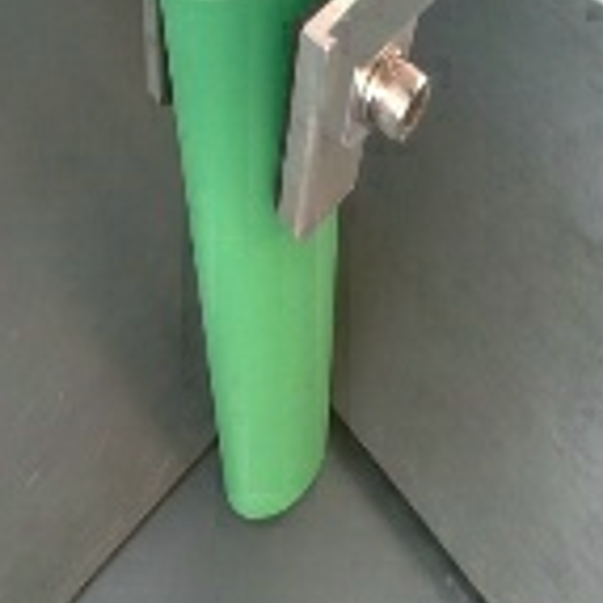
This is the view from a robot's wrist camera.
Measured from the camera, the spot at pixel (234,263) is 6.2 in away.
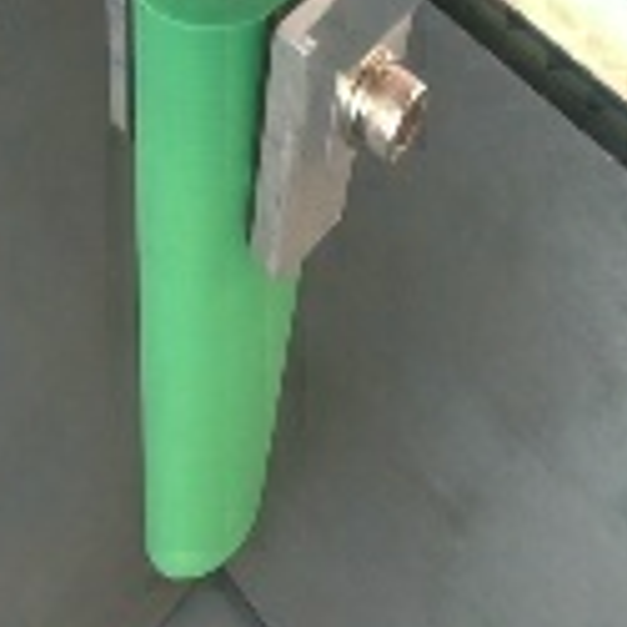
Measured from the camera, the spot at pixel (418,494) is 12.8 in away.
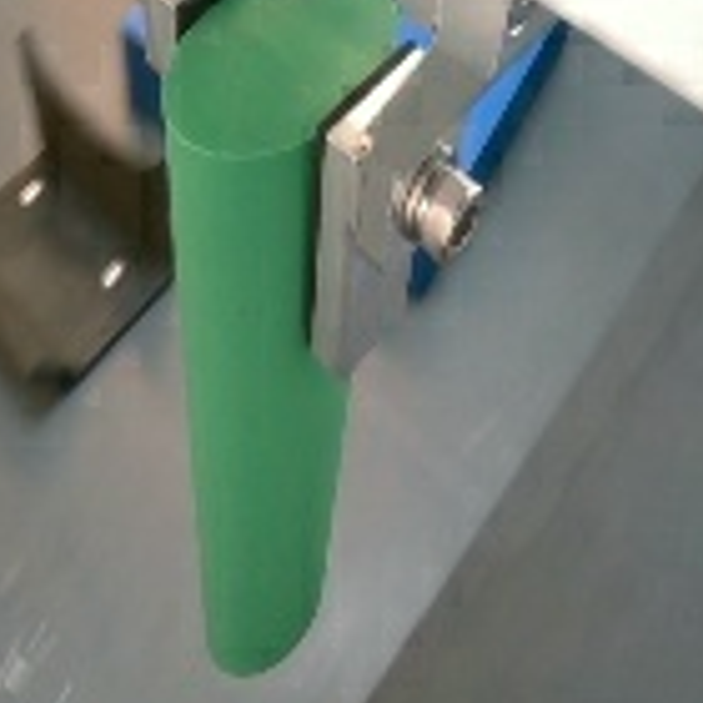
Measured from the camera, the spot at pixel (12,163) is 19.7 in away.
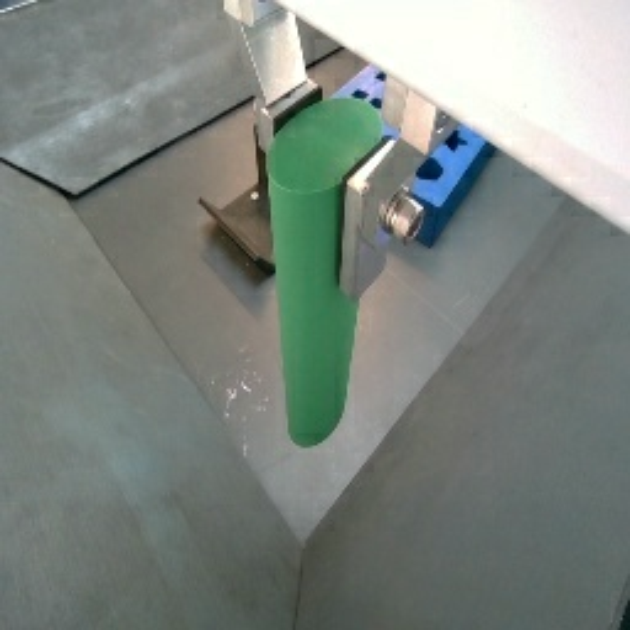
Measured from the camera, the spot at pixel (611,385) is 9.6 in away.
